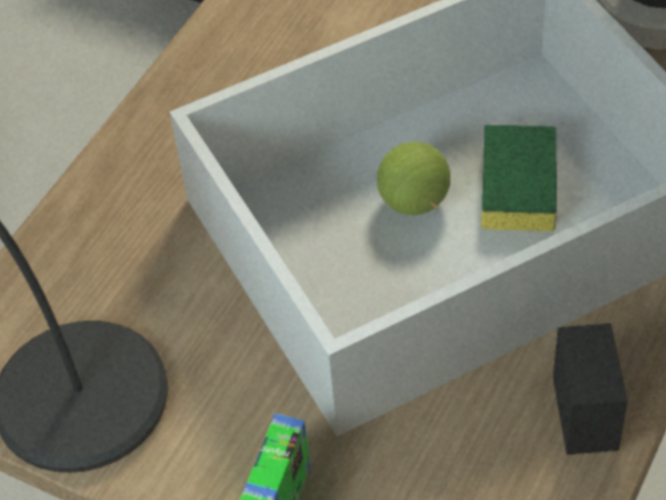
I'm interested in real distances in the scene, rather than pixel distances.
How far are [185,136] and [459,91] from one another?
0.314 metres

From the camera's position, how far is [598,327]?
1222 mm

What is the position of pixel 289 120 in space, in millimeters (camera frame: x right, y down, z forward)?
(-41, -120, 1405)

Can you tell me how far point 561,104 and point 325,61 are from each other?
0.255 metres

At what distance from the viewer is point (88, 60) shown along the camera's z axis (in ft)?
9.032

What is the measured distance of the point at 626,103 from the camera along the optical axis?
1.400 m

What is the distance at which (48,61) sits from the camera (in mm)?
2756

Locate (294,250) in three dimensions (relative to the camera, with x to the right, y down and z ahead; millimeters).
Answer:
(-35, 1, 1382)

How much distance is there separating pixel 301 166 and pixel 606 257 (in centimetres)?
32.5

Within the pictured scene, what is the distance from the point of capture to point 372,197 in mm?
1416

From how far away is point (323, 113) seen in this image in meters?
1.422

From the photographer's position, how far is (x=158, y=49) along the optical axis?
9.055ft

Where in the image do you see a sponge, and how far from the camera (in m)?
(519,178), 1.378 m

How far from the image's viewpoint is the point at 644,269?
4.322ft

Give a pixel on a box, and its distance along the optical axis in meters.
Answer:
(589,388), 1.186 meters
